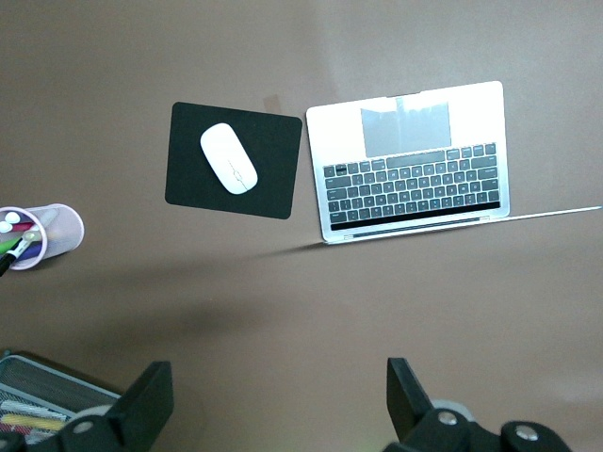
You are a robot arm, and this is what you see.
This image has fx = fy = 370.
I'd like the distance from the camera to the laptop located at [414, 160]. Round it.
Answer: The laptop located at [414, 160] sits about 57cm away.
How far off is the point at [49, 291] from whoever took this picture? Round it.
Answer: 62cm, roughly.
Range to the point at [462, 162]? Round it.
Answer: Approximately 57cm.
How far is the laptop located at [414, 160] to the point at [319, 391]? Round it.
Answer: That's roughly 42cm.
